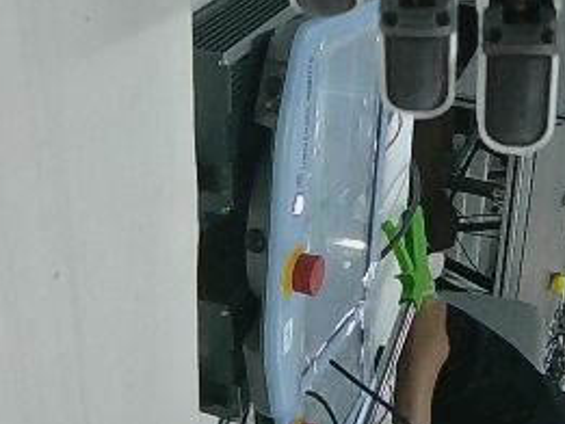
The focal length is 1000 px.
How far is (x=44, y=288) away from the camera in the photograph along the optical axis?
0.484m

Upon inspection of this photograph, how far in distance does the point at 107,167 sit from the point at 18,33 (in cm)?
10.1

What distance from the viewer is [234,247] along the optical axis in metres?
0.763

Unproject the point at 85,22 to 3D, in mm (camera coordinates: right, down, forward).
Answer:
(-88, -86, 459)

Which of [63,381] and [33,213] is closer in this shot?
[33,213]

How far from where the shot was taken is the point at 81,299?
51.5cm

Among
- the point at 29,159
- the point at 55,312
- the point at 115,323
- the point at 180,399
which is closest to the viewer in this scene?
the point at 29,159

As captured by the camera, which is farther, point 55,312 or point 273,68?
point 273,68

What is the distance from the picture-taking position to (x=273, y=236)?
2.254 feet

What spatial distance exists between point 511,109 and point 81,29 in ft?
0.920

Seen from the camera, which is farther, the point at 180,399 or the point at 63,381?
the point at 180,399

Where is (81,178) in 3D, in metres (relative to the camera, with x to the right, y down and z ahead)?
(-0.093, -0.017, 0.488)

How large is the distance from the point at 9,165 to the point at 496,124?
26.7 cm

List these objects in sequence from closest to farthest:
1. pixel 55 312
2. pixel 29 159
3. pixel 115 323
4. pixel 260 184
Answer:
1. pixel 29 159
2. pixel 55 312
3. pixel 115 323
4. pixel 260 184

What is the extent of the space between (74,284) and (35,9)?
14.2 centimetres

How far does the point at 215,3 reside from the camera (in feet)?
2.365

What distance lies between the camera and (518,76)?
8.46 inches

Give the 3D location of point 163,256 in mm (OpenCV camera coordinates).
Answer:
(-65, 24, 580)

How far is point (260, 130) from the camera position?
0.710m

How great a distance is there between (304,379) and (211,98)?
24.8 cm

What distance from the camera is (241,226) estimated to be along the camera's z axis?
0.745m

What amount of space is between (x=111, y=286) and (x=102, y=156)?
0.074m

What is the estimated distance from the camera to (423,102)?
0.741ft
